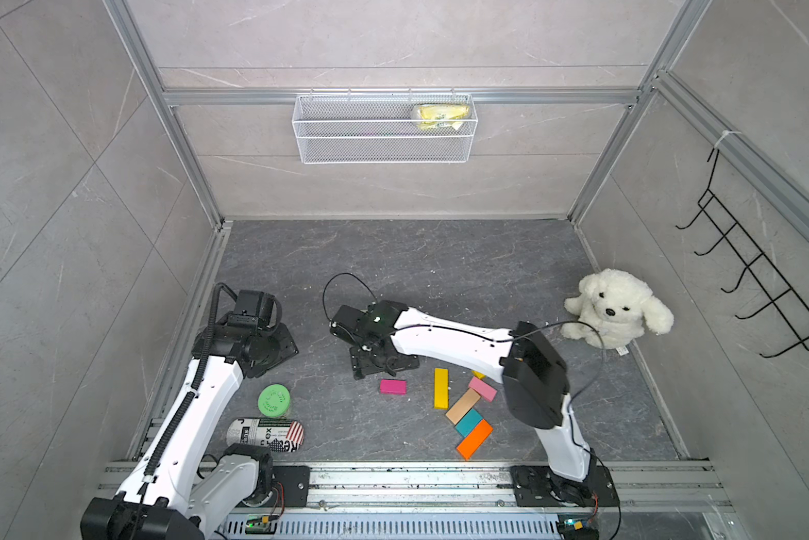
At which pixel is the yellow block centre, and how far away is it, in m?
(440, 380), 0.878 m
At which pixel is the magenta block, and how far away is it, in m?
(392, 387), 0.874 m
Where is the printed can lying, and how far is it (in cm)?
(286, 436), 78.2 cm
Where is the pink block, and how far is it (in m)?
(478, 386), 0.875 m
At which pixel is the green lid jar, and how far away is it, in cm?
(274, 399), 82.0 cm
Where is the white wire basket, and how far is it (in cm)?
(412, 131), 90.8 cm
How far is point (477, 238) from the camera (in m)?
1.185
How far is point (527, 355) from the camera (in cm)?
55.5
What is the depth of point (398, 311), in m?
0.622
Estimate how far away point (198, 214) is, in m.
1.179
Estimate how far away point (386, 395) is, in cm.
86.6
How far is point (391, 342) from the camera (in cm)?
60.0
